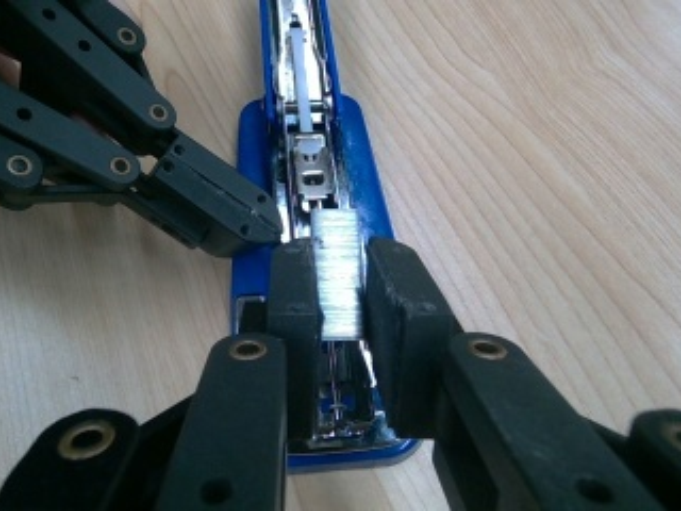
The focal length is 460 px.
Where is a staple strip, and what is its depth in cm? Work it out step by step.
Location: (337, 277)
Opposite edges: (338, 209), (338, 339)
Apparent size = 339 − 209 = 130 px
Actual size ≈ 2.8 cm
Distance from the camera = focal length × actual size / apparent size = 460 × 2.8 / 130 = 9.9 cm
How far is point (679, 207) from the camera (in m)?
0.175
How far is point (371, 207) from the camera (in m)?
0.161
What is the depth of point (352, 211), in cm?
10.1
